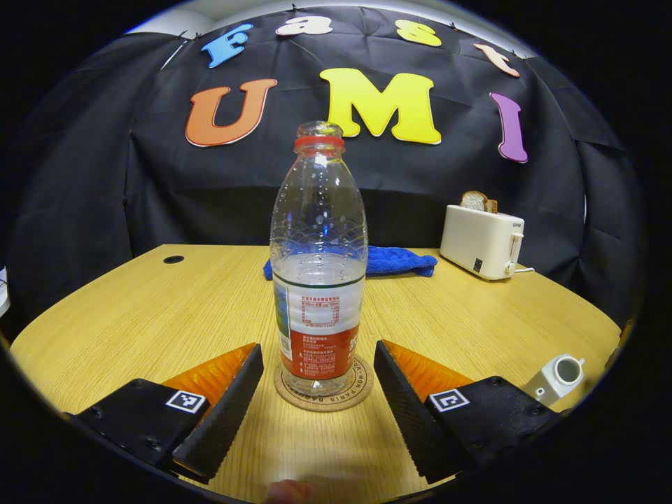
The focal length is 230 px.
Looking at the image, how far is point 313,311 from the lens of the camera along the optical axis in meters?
0.113

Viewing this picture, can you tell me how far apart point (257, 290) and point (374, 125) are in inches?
20.25

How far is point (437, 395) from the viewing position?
2.70 inches

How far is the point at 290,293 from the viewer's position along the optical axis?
113 millimetres

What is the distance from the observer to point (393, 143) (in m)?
0.504

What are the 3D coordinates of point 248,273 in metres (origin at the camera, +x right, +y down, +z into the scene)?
(-0.159, 0.044, 0.385)

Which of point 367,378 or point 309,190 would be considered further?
point 367,378

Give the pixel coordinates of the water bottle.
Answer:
(318, 265)

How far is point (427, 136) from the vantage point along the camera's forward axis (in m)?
0.504

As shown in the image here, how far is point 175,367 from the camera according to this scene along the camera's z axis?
0.471ft

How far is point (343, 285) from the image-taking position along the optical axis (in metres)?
0.113

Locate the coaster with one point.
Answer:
[324, 403]

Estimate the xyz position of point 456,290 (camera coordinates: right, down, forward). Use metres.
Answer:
(0.213, 0.075, 0.350)

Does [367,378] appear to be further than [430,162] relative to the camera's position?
No

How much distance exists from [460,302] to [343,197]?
11.86 inches

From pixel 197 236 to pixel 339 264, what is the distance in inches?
23.47

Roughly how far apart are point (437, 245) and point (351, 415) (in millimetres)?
581

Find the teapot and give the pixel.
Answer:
(554, 376)

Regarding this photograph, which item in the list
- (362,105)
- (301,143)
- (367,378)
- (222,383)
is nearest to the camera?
(222,383)

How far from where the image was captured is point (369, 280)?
1.276ft
